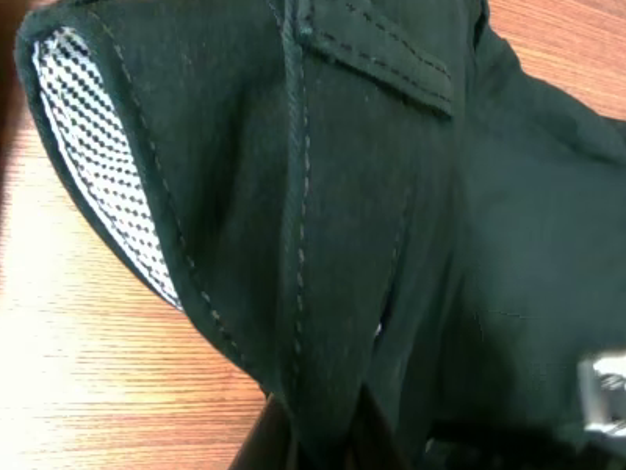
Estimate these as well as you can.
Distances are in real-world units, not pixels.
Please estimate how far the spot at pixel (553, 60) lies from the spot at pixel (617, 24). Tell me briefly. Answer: Somewhere around 65 millimetres.
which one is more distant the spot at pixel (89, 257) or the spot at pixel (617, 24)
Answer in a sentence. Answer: The spot at pixel (617, 24) is the farther one.
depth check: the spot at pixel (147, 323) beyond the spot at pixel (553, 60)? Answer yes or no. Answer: no
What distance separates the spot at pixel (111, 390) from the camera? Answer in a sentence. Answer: I'd estimate 264 millimetres.
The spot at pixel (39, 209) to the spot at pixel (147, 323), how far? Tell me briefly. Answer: Estimated: 78 millimetres.
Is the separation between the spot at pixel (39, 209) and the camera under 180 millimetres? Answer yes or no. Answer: no
